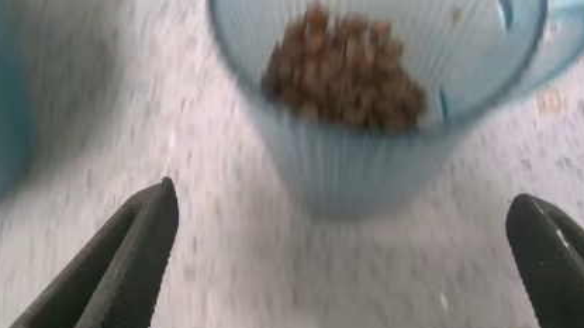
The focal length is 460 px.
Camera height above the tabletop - 8.0 inches.
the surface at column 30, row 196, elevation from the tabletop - 0.0 inches.
